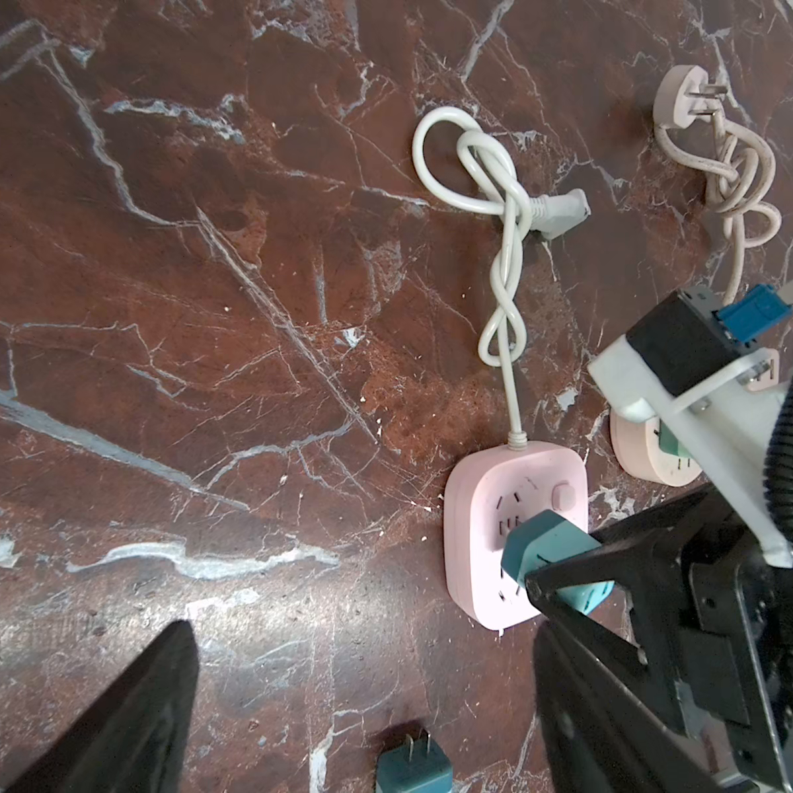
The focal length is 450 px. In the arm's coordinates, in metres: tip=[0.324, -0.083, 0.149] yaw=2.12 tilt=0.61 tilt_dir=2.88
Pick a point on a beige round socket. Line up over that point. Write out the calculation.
Beige round socket: pixel (643, 453)
Spot straight below the gripper: (234, 489)
Gap right in the picture ≈ 0.285 m
Gap up in the picture ≈ -0.003 m
Picture right, in the arm's axes = (cos(yaw), sin(yaw)) = (cos(2.12), sin(2.12)) = (-0.522, 0.853)
Picture up, in the arm's axes = (-sin(yaw), cos(yaw)) = (-0.853, -0.522)
Move = gap right × picture right + gap up × picture up = 0.285 × (-0.522, 0.853) + (-0.003) × (-0.853, -0.522) = (-0.146, 0.245) m
New position = tip + move = (0.324, -0.083) + (-0.146, 0.245) = (0.178, 0.162) m
Length of the move = √((-0.146)² + 0.245²) = 0.285 m
Lined up to begin with (within 0.02 m)? 0.285 ≥ 0.02, so no
